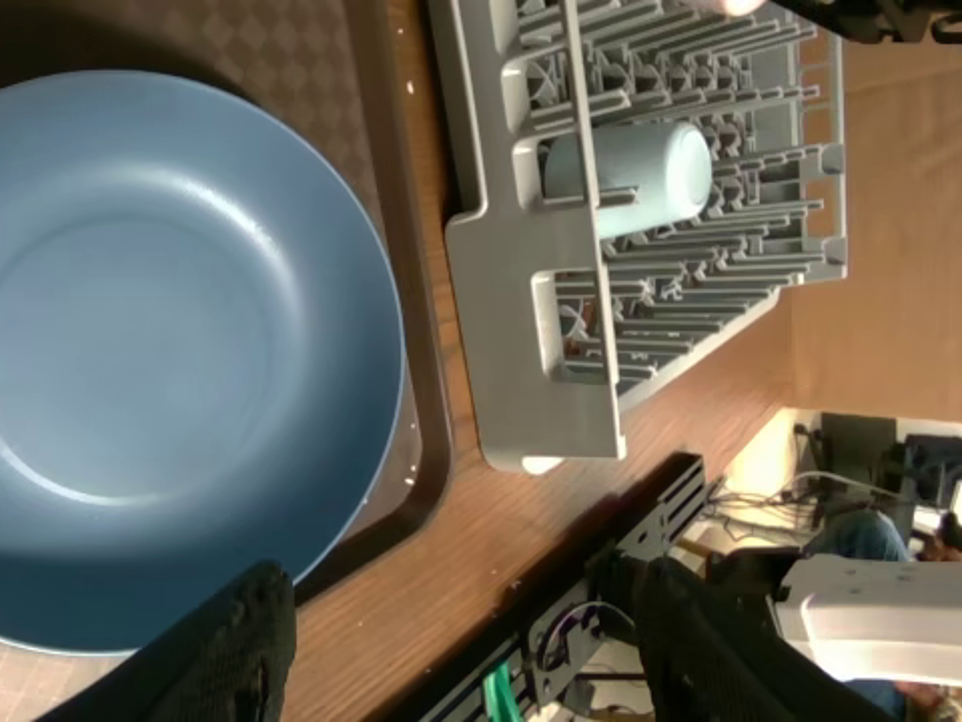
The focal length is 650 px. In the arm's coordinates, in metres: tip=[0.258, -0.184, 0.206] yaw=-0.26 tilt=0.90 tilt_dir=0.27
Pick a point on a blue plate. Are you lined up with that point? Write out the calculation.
Blue plate: pixel (109, 370)
Going straight down, the gripper lands at: (33, 433)
Error right in the image ≈ 0.027 m
Error up in the image ≈ 0.022 m
Image right, in the arm's axes = (cos(yaw), sin(yaw)) = (cos(-0.26), sin(-0.26)) = (0.966, -0.257)
Image up, in the arm's axes = (-sin(yaw), cos(yaw)) = (0.257, 0.966)
Move = error right × image right + error up × image up = 0.027 × (0.966, -0.257) + 0.022 × (0.257, 0.966) = (0.032, 0.014) m
New position = tip + move = (0.258, -0.184) + (0.032, 0.014) = (0.290, -0.170) m
Length of the move = √(0.032² + 0.014²) = 0.035 m
Lined up (within 0.02 m)? 0.035 ≥ 0.02, so no
